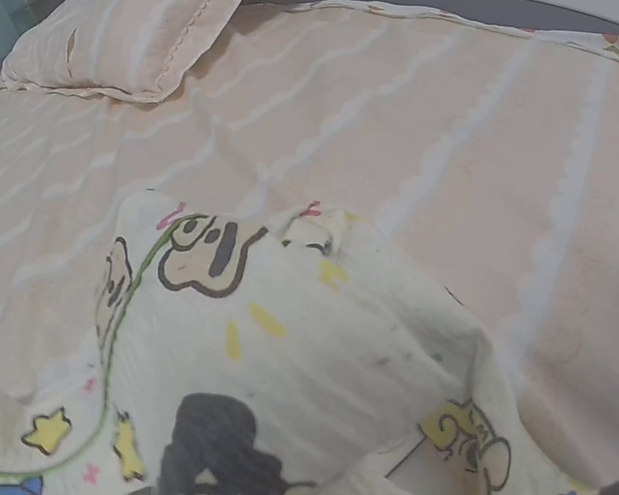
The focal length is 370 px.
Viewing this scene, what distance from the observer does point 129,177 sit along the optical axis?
0.814 ft

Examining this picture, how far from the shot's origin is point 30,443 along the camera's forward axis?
94mm

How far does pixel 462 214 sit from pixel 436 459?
126 mm

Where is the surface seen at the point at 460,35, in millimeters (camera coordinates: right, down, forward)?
(178, -229, 403)

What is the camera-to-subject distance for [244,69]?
1.260 ft

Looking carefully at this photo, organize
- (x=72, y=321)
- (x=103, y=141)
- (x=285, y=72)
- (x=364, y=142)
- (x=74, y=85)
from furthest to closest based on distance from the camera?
(x=74, y=85) → (x=285, y=72) → (x=103, y=141) → (x=364, y=142) → (x=72, y=321)

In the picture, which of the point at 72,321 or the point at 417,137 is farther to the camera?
the point at 417,137

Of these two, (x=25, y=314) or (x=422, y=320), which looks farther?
(x=25, y=314)

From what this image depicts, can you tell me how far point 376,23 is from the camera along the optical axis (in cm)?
44.7

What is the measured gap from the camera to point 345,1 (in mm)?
533

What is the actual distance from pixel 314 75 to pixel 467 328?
0.291m

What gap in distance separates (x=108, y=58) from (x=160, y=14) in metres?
0.080

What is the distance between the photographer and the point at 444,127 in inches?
10.45

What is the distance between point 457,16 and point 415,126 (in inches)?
11.22

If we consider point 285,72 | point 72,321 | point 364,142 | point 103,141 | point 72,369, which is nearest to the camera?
point 72,369

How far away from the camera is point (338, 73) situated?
1.123ft

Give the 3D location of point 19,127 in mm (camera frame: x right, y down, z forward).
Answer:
(-375, -181, 398)

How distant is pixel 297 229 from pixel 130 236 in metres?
0.071

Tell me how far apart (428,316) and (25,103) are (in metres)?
0.649

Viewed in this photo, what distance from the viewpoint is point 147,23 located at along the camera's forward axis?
374 millimetres

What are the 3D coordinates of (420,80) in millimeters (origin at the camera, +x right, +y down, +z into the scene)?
(99, -139, 322)

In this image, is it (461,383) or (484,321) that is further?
(484,321)

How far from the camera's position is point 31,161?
30.5cm
